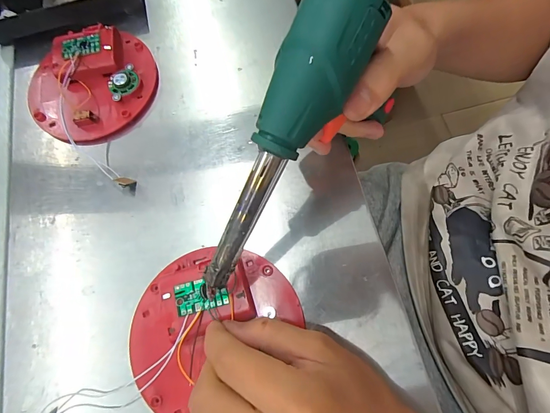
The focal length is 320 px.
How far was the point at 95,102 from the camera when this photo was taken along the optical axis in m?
0.304

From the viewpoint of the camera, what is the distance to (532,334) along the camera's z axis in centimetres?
24.6

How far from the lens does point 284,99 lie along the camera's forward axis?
0.156m

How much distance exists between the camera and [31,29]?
0.337 meters

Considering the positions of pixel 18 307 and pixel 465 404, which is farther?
pixel 465 404

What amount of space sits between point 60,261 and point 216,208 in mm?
134

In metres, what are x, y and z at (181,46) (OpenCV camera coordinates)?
(-0.095, -0.161, 0.324)

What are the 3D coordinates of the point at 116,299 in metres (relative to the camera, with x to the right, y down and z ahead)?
(-0.122, 0.071, 0.247)

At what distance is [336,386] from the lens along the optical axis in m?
0.155

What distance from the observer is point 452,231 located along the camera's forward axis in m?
0.313

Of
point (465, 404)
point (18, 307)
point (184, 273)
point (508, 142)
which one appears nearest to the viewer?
point (184, 273)

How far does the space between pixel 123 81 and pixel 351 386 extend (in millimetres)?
302

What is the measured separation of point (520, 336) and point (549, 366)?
24 millimetres

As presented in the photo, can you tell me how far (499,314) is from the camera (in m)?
0.280

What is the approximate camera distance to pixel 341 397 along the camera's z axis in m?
0.149

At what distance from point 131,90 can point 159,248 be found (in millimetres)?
152

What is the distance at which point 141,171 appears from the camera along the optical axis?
11.17 inches

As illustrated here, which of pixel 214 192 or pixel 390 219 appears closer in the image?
pixel 214 192

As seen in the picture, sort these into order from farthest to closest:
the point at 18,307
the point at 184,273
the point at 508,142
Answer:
the point at 508,142
the point at 18,307
the point at 184,273

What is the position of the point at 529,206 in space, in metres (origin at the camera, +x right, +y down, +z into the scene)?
(0.223, 0.000, 0.281)

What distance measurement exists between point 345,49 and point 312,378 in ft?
0.506

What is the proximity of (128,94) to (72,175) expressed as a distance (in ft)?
0.293

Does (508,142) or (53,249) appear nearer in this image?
(53,249)
